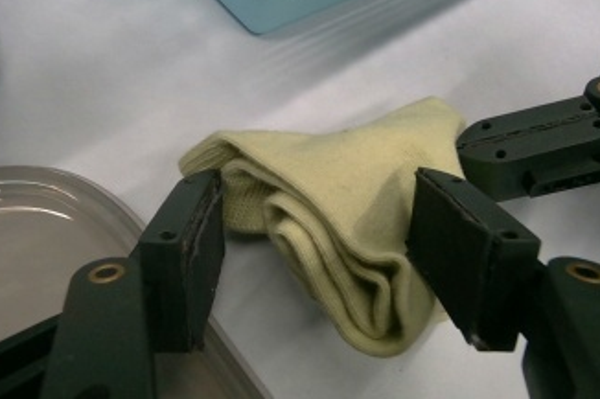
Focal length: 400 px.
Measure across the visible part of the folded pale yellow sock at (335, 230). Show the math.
Physical size: about 5.0 cm
Opposite edges: (320, 134), (354, 346)
Size in pixels = sqrt((354 - 320)^2 + (346 - 134)^2) = 215 px
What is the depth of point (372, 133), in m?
0.095
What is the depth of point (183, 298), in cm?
6.6
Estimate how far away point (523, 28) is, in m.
0.214
